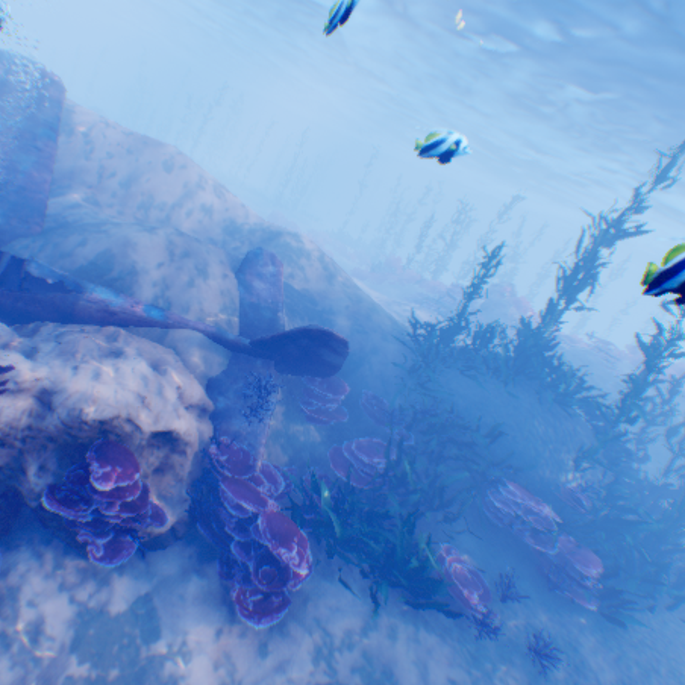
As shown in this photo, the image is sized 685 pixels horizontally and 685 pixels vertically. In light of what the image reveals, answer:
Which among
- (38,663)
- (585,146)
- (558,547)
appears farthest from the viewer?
(585,146)

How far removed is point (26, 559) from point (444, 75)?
31455mm

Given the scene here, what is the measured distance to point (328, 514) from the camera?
8.39 m

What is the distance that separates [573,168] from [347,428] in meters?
35.0

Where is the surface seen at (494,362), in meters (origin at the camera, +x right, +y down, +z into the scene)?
(3.76, 0.49, 12.65)

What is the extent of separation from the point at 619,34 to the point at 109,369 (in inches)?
766

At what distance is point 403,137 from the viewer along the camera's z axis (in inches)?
2316

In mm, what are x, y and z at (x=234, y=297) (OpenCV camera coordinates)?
(-2272, -934, 9815)

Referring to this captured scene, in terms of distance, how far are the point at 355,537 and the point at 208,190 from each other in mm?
10372

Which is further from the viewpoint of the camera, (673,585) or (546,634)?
(673,585)

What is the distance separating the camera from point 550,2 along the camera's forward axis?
16769mm

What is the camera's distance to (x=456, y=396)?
11.8m

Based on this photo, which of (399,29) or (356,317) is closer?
(356,317)

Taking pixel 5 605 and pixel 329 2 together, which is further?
pixel 329 2

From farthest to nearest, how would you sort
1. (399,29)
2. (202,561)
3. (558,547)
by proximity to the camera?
(399,29), (558,547), (202,561)

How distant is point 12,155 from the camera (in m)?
9.79

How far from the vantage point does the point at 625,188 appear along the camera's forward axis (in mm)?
36574

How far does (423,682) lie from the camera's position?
7.21 meters

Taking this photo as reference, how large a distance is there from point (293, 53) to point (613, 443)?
137ft

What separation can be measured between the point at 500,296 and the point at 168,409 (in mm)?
19890

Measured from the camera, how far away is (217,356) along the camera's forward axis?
896cm

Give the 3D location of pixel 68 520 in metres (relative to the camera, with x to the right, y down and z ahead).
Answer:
(-3.57, 2.31, 6.06)

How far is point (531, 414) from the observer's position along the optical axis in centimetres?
1173
